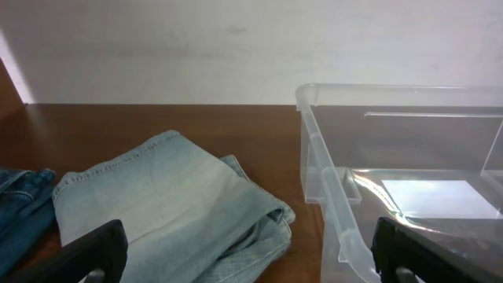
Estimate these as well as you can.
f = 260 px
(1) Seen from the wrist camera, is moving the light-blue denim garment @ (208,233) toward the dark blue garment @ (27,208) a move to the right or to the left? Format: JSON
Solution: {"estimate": "left"}
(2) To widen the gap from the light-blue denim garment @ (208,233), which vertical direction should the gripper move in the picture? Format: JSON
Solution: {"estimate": "up"}
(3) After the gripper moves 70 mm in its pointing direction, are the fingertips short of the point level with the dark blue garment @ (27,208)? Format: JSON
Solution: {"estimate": true}
